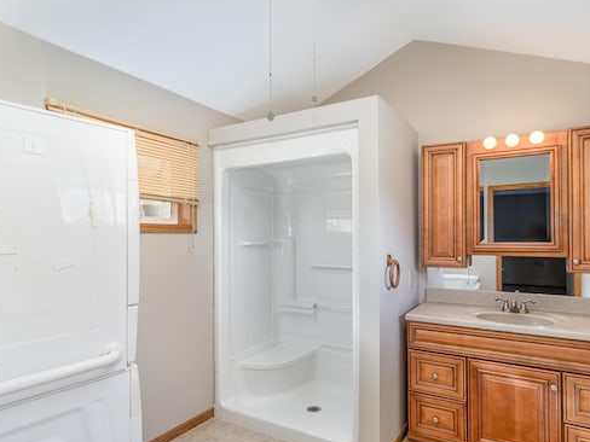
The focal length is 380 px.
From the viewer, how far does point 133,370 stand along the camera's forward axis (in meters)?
1.47

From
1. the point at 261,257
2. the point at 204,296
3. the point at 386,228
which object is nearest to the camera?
the point at 386,228

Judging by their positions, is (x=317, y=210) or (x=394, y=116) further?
(x=317, y=210)

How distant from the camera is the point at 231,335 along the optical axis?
122 inches

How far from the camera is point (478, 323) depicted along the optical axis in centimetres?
220

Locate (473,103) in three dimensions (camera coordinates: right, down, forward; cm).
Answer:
(132, -87, 274)

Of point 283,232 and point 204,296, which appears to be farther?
point 283,232

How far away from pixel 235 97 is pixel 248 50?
488 millimetres

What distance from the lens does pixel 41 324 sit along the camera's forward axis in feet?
4.18

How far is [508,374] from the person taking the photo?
6.92ft

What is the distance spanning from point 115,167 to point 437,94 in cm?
240

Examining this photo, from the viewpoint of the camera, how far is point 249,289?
3416 millimetres

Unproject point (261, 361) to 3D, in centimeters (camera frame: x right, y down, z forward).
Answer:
(-27, 119, 318)

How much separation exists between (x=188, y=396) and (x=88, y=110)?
2.00 m

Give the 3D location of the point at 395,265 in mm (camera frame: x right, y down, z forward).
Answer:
(647, 283, 2366)

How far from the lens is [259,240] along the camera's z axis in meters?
3.53

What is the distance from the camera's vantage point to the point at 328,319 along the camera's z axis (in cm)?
355

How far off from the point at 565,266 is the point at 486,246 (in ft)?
1.62

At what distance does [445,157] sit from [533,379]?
1521 millimetres

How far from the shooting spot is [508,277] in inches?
101

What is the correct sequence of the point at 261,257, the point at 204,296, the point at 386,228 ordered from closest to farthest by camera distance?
the point at 386,228, the point at 204,296, the point at 261,257

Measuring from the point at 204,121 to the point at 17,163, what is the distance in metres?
1.81

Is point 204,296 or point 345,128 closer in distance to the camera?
point 345,128
